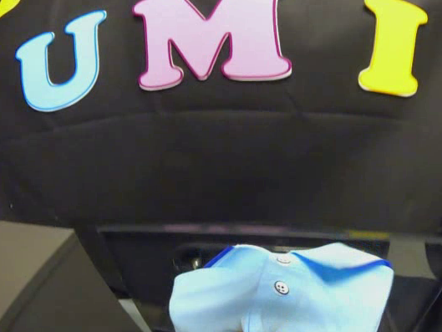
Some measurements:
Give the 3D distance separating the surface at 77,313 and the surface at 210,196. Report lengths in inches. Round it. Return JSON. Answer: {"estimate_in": 20}
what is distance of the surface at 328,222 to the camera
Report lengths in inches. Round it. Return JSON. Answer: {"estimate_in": 27}
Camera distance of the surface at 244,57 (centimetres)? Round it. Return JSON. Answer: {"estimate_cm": 56}
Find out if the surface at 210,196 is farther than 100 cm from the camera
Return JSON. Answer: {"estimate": false}
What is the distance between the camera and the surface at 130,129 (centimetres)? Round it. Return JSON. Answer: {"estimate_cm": 68}
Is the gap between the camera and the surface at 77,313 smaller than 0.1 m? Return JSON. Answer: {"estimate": false}
